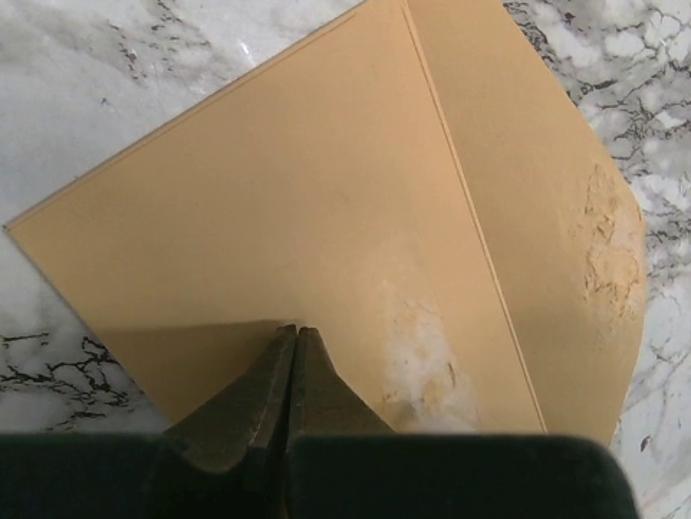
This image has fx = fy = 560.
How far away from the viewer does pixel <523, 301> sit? 20.1 centimetres.
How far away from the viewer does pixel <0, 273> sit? 10.9 centimetres.
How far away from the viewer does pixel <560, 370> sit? 22.9 centimetres.
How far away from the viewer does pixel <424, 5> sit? 15.2 centimetres.
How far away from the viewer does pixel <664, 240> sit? 26.2 centimetres.
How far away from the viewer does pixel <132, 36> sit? 11.3 centimetres.
